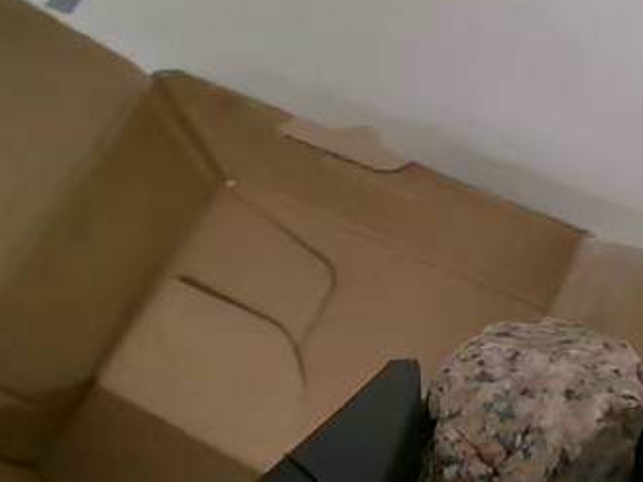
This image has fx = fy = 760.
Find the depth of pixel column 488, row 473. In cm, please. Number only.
8.0

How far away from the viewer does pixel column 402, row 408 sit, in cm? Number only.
8.9

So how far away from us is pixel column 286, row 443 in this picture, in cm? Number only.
39.7

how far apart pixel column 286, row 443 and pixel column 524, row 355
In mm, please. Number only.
321

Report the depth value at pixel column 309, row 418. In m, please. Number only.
0.398

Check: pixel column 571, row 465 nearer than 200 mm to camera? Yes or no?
yes

